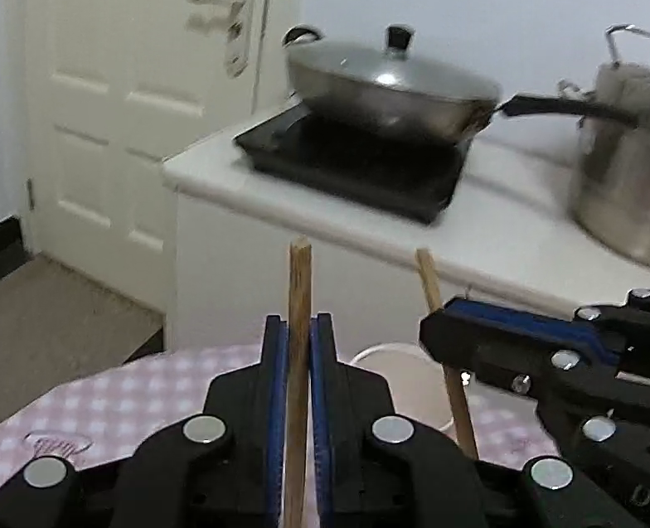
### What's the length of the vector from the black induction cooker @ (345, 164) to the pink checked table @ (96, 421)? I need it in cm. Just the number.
41.2

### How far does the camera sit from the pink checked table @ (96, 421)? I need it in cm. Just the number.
37.3

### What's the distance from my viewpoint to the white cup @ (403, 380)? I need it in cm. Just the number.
35.7

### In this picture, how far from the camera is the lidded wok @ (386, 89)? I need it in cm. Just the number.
57.5

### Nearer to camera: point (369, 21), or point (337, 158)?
point (337, 158)

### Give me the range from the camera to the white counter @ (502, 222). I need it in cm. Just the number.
64.9

